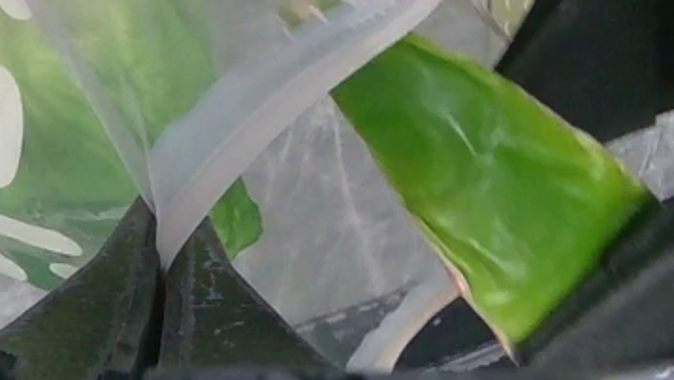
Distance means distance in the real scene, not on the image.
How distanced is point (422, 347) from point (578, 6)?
0.381m

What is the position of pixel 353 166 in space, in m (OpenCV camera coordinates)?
(0.008, -0.014, 0.478)

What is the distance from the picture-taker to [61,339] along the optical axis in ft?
0.266

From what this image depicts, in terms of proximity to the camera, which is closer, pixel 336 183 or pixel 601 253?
pixel 601 253

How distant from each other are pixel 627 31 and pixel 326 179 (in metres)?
0.275

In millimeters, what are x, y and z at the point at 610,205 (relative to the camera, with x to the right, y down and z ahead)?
(53, 3, 171)

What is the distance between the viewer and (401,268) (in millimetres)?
522

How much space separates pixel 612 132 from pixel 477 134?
7.8cm

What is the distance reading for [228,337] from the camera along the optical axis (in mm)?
85

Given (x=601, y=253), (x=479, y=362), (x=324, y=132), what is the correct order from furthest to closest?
(x=479, y=362) → (x=324, y=132) → (x=601, y=253)

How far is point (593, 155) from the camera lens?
0.171 m

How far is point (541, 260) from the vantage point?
0.173 metres

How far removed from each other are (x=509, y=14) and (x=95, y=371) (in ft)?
1.421

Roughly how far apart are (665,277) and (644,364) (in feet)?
0.088

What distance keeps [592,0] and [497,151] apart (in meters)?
0.058

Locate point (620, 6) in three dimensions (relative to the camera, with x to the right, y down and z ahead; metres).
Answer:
(0.067, -0.045, 0.205)

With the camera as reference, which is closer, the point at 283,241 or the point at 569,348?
the point at 569,348

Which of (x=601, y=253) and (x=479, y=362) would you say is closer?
(x=601, y=253)

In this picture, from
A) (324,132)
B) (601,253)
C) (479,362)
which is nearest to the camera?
(601,253)

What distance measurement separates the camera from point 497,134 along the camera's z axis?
0.167 metres

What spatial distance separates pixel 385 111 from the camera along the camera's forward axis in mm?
166

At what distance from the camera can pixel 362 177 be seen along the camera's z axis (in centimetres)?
48.5

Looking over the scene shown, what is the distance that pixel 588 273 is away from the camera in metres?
0.173
